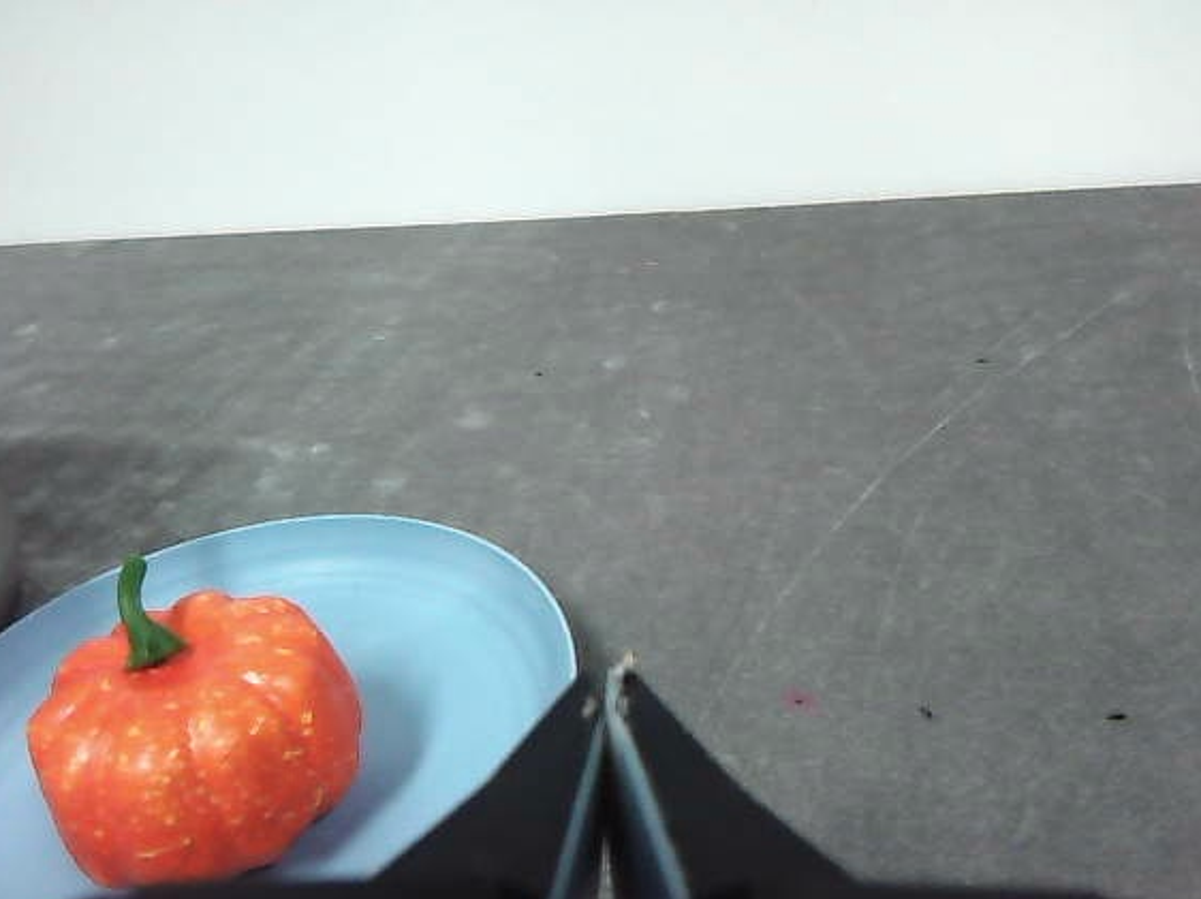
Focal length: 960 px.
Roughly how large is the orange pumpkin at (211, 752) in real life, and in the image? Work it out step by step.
Real span ≈ 8.0 cm
Edge pixels: (64, 658), (316, 819)
Span in pixels = √((316 − 64)² + (819 − 658)²) = 299 px
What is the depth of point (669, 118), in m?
0.705
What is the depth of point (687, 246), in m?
0.663
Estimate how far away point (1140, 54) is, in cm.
63.1
